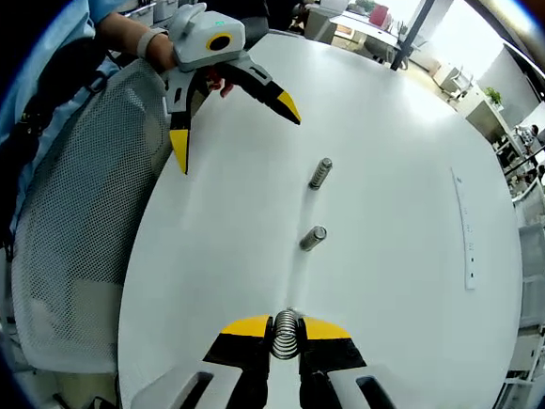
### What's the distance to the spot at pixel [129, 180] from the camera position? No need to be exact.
About 246 mm.

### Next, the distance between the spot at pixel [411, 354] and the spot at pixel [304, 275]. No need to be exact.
About 225 mm.

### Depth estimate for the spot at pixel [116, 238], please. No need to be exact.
About 225 mm.

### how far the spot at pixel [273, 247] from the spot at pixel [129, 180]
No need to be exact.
About 240 mm.

